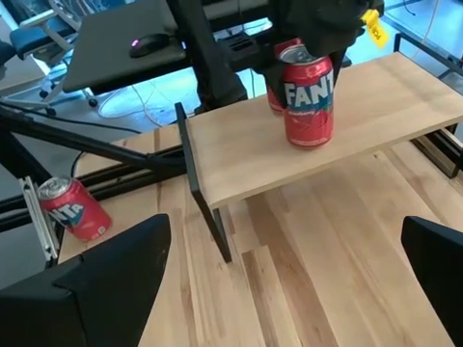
Can you estimate how long the red-and-white can seen at (68,202) is? Reply in plain English. Answer: I'd put the red-and-white can seen at (68,202) at 0.13 metres.
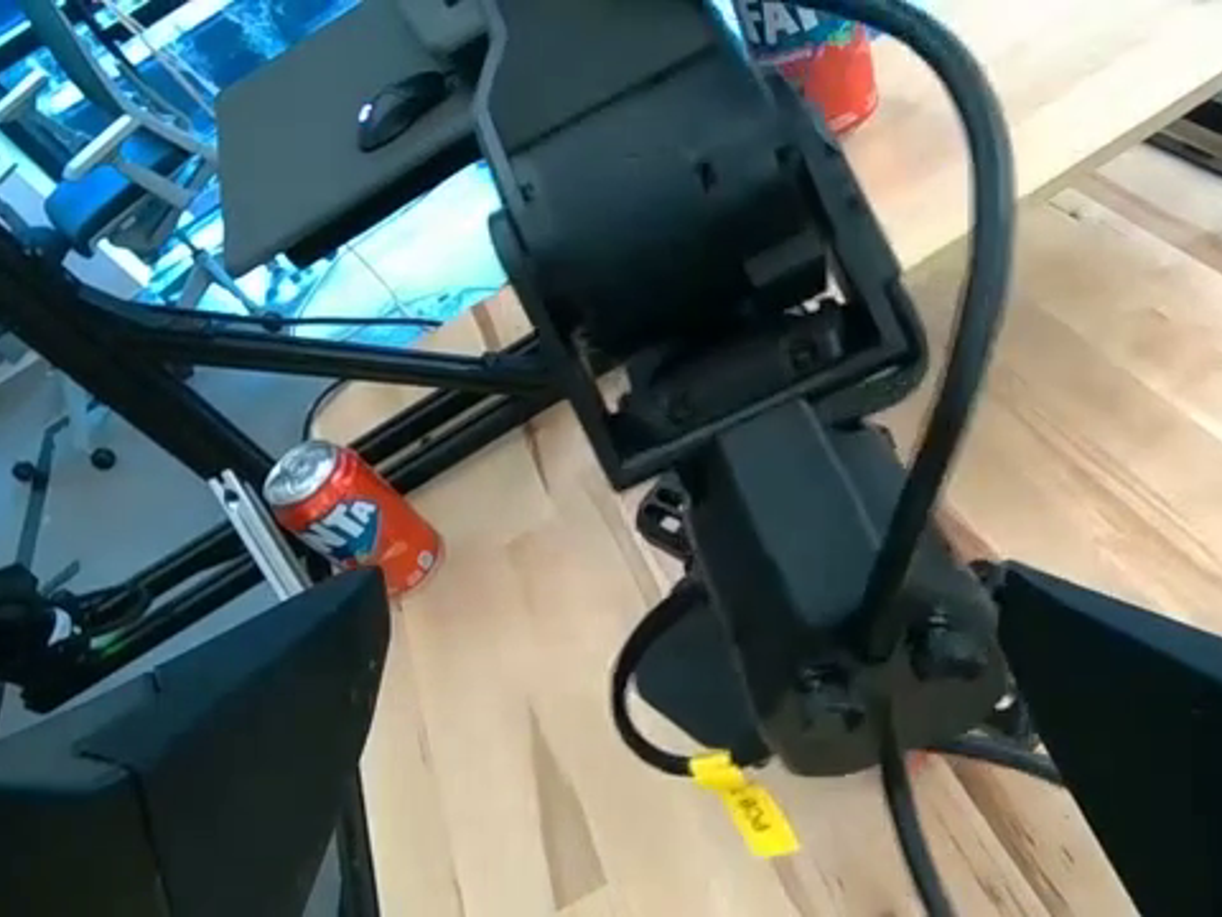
Can you estimate how long the orange can seen at (342,508) is? Reply in plain English. Answer: I'd put the orange can seen at (342,508) at 0.13 metres.
